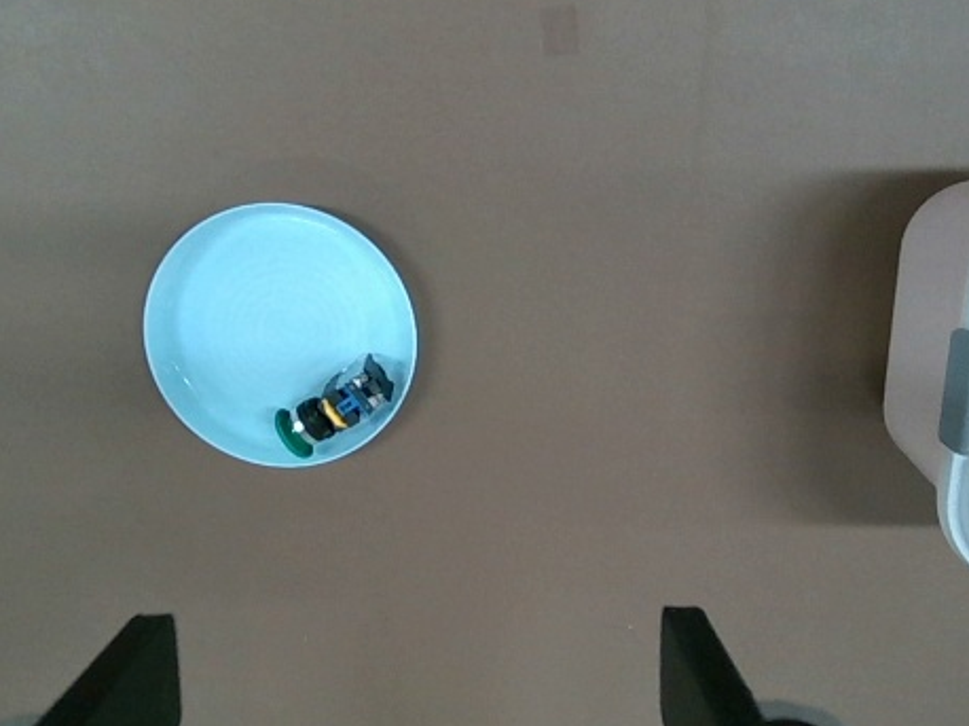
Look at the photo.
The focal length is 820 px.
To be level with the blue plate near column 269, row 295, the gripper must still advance 40.1 centimeters.
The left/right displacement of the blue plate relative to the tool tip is 13.2 centimeters to the left.
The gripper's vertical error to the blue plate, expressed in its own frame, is 4.1 centimeters up.
